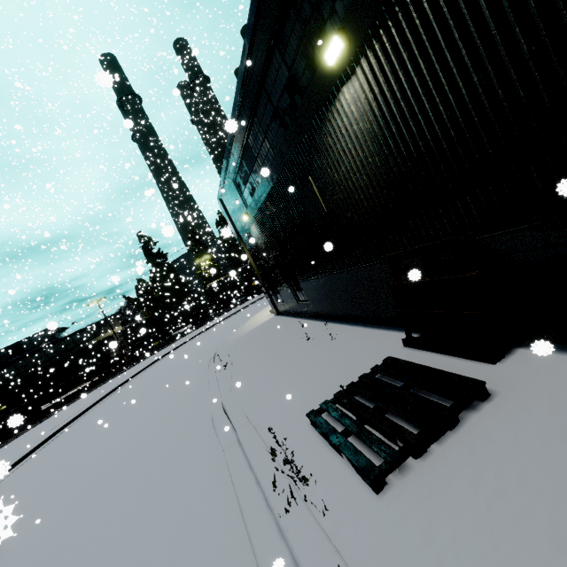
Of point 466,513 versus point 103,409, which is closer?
point 466,513

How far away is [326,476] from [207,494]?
2.51 meters

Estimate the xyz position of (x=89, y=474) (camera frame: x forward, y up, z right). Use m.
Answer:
(8.36, -5.63, -5.73)

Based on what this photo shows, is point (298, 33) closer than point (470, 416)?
No

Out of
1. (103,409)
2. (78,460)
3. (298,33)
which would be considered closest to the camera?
(298,33)

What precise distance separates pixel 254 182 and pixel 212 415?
27.9 feet

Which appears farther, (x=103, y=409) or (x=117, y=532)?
(x=103, y=409)

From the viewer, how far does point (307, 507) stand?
332 cm

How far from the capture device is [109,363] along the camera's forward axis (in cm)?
3506

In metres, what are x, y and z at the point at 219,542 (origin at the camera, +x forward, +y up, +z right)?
(3.82, -3.49, -0.87)

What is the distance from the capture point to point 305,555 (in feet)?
9.18

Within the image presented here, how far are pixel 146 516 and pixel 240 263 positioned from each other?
48.8 metres

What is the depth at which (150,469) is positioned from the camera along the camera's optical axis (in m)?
6.79

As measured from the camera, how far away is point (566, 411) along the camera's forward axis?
2.95 meters

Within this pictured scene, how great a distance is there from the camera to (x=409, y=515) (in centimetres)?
272

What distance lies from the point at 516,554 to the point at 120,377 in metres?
29.9

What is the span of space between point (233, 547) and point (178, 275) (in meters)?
59.5

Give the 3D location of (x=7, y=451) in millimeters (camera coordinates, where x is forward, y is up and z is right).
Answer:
(17312, -10252, -16853)

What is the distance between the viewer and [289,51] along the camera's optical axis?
6109 millimetres

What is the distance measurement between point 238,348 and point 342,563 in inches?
448

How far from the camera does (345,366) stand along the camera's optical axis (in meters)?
6.38

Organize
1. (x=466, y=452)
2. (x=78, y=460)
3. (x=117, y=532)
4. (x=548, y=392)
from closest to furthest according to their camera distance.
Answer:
(x=466, y=452), (x=548, y=392), (x=117, y=532), (x=78, y=460)

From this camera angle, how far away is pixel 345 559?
2.63 metres
